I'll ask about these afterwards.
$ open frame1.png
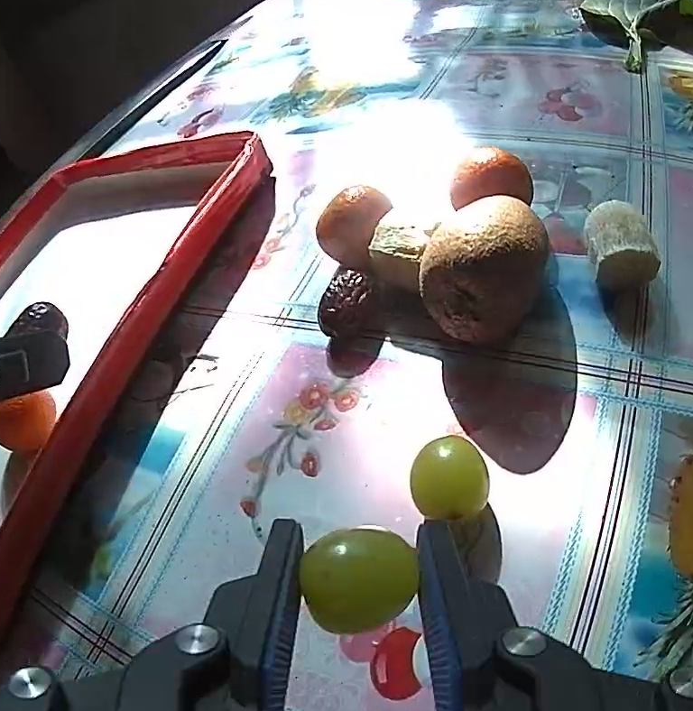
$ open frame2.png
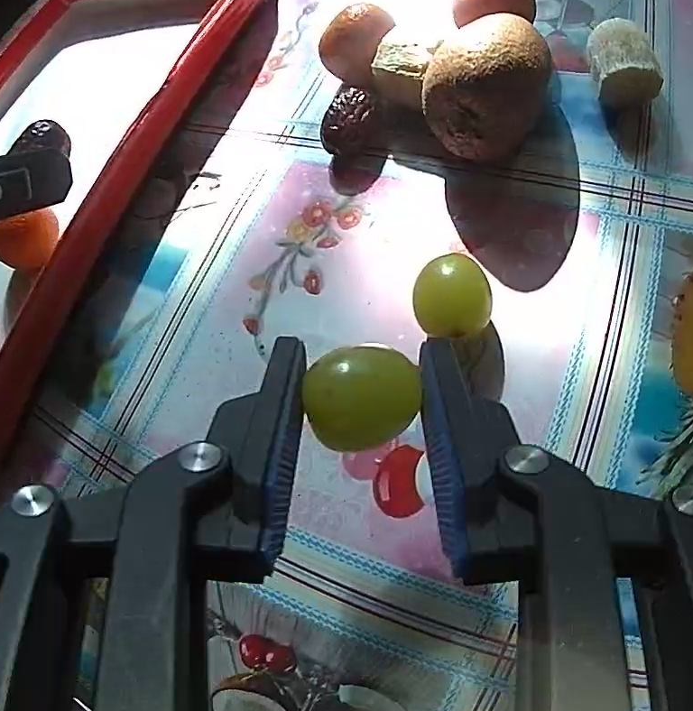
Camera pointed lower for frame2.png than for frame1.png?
Yes

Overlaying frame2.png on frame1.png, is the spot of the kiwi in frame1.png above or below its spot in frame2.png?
Below

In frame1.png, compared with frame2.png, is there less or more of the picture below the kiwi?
Less

